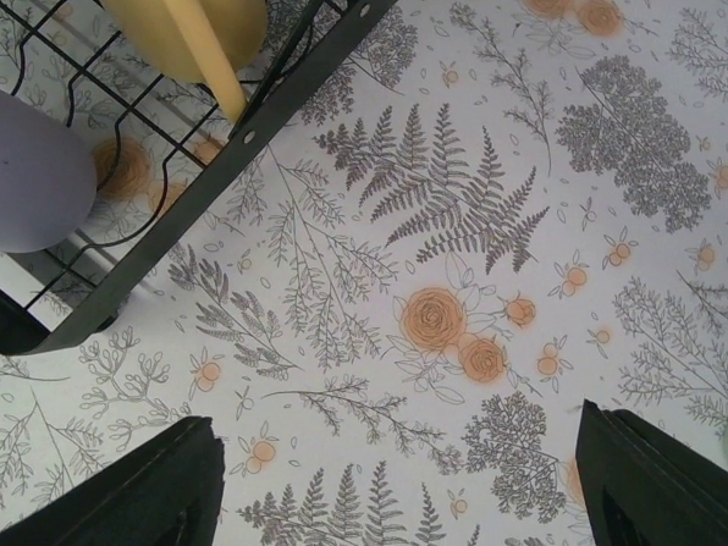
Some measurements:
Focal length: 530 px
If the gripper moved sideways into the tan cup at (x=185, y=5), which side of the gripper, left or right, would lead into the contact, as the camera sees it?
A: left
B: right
A

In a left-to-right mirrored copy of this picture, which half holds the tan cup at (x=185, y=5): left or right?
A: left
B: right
B

